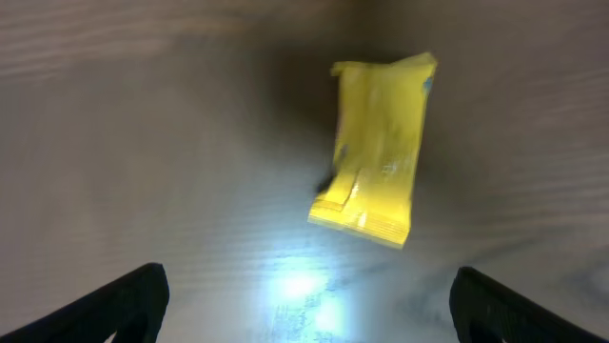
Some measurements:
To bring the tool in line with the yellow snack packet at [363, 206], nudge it right.
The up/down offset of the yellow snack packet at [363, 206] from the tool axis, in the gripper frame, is 2.9 cm down.
